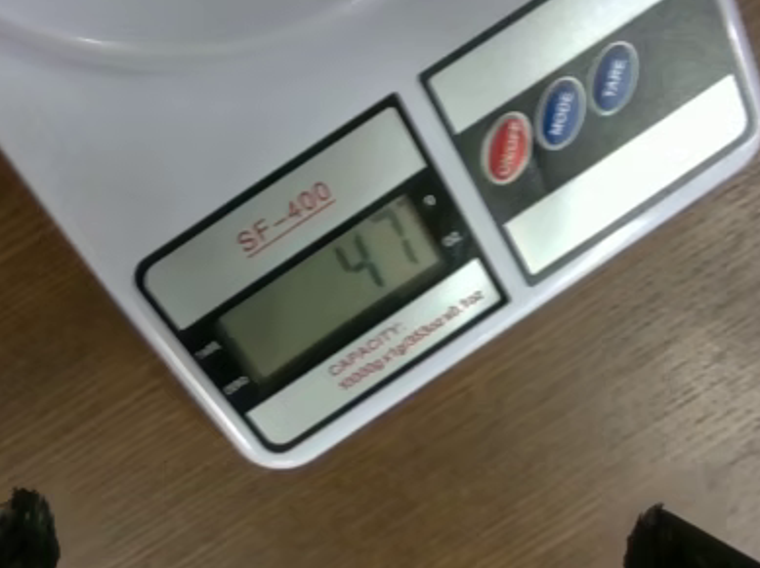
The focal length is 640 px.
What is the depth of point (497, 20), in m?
0.13
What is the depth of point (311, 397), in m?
0.15
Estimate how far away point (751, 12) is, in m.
0.16
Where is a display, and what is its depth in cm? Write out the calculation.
Pixel: (383, 254)
Edge pixels: (238, 350), (423, 227)
Size in pixels = √((423 - 238)² + (350 - 227)²) = 222 px
True size ≈ 5.0 cm
Distance from the camera = focal length · true size / size in pixels = 640 · 5.0 / 222 = 14.4 cm
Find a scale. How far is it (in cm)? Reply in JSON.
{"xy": [340, 151], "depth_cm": 13.5}
